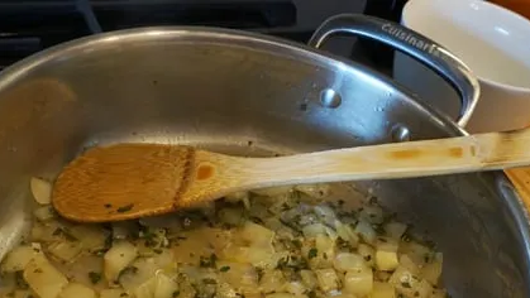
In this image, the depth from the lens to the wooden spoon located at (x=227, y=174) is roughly 0.617 metres.
